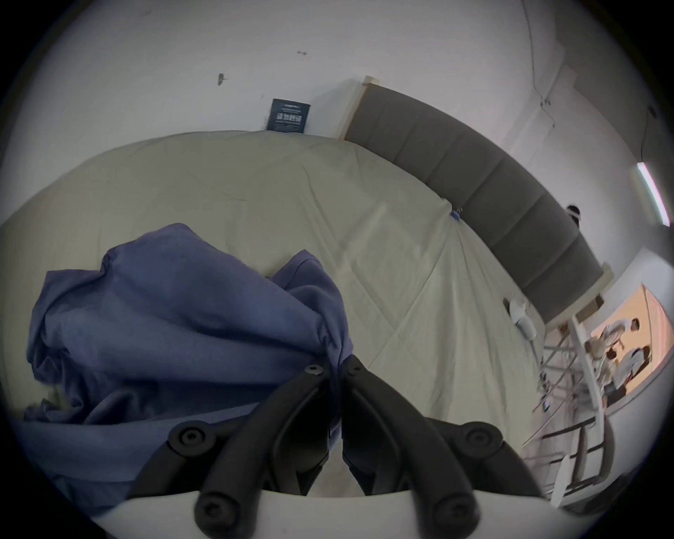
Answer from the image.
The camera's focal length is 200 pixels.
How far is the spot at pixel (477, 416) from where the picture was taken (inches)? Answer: 6.5 in.
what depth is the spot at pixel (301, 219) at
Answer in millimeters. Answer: 280 mm.
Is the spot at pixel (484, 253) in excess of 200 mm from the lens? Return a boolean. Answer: True
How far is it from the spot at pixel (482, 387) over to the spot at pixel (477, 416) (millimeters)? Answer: 44 mm.
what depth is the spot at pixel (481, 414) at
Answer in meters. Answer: 0.168 m.
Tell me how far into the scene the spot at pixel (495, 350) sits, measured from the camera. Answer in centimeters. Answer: 24.4 cm.
